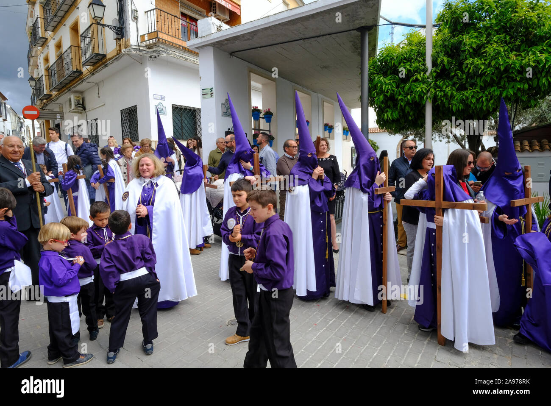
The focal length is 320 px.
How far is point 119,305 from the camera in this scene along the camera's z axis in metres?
3.10

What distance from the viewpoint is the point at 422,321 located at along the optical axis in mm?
3523

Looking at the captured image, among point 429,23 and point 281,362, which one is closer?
point 281,362

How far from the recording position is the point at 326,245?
14.9 ft

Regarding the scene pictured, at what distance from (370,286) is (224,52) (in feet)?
25.5

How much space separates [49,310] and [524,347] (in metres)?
4.58

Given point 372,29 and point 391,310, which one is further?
point 372,29

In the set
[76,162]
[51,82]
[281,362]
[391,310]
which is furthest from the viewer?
[51,82]

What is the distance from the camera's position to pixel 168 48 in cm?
1161

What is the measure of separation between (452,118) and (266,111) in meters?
6.42

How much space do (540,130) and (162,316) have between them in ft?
39.6

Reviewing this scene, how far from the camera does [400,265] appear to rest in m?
5.89

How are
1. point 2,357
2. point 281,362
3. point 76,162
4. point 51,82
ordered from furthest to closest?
point 51,82 > point 76,162 > point 2,357 > point 281,362

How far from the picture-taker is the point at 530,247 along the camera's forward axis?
310 cm

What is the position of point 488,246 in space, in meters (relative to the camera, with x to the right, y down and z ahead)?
(2.42, 0.50, 3.67)

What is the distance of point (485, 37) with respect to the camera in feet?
21.4

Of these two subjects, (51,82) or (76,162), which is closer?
(76,162)

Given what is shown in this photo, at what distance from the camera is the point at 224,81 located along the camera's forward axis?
9.10 meters

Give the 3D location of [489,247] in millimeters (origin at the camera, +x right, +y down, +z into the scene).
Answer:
(2424, 502, 3664)

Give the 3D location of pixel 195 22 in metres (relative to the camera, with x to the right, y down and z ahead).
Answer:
(-3.53, -7.99, 14.28)

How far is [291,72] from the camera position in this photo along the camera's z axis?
11.7 m

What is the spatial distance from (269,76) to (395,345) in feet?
33.0

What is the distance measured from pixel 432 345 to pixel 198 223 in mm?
4852
